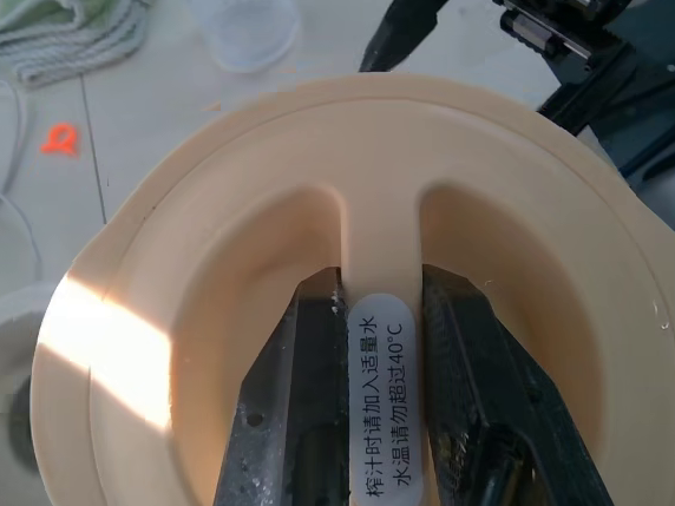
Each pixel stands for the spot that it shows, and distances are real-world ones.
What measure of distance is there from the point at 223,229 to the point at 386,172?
36 mm

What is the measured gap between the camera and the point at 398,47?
0.216 metres

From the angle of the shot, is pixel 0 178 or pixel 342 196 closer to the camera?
pixel 342 196

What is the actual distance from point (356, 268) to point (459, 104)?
46 mm

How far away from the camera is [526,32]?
0.219 metres

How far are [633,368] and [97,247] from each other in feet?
0.362

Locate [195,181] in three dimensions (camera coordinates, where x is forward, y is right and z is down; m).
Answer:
(0.102, -0.031, -0.016)

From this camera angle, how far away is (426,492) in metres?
0.078

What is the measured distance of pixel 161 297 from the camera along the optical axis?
0.093 meters

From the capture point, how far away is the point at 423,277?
94 millimetres

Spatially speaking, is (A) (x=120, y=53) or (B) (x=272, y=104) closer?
(B) (x=272, y=104)

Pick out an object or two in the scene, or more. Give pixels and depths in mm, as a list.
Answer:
- lid (382,243): 92 mm

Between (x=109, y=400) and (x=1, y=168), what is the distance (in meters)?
0.414

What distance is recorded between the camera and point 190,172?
0.103 m

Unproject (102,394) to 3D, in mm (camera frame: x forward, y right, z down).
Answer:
(89, -46, 27)

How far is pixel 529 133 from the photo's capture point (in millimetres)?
103

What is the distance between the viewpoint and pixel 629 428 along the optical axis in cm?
8.5

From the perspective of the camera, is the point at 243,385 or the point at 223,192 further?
the point at 223,192
